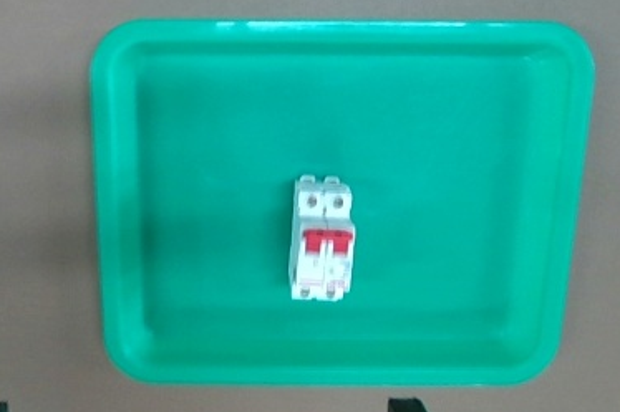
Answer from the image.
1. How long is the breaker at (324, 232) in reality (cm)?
About 8.3 centimetres.
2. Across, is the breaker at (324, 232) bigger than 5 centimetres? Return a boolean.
False
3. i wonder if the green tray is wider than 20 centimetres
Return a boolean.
True
